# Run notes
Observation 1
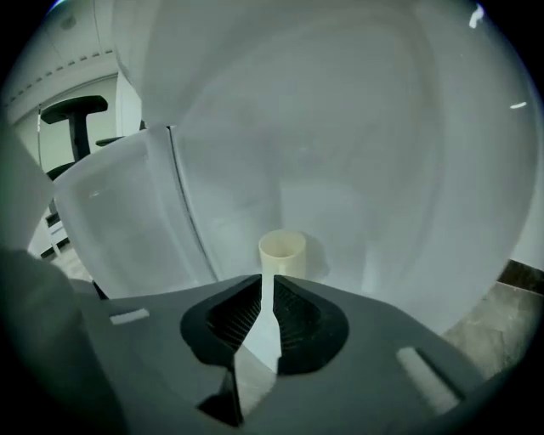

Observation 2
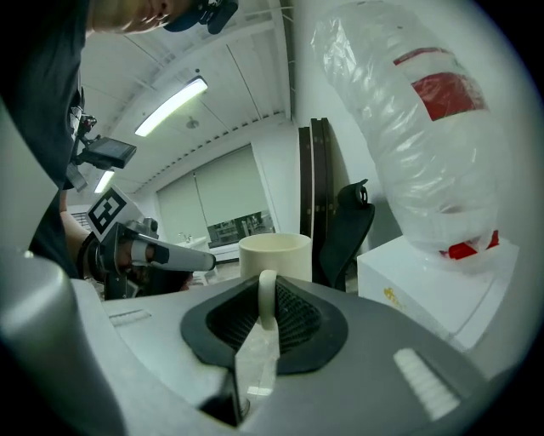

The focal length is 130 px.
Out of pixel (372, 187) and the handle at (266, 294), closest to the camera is the handle at (266, 294).
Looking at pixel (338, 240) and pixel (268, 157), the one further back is pixel (268, 157).
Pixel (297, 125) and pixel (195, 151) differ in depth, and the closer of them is pixel (297, 125).
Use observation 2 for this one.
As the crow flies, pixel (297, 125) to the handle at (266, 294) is 258.7 cm.
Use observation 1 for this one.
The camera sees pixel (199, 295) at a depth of 6.2 cm.
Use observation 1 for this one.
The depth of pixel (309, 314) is 6.0 cm.
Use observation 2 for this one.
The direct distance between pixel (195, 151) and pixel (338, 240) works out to 320.3 cm.
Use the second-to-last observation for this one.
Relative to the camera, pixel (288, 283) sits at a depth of 8.7 cm.
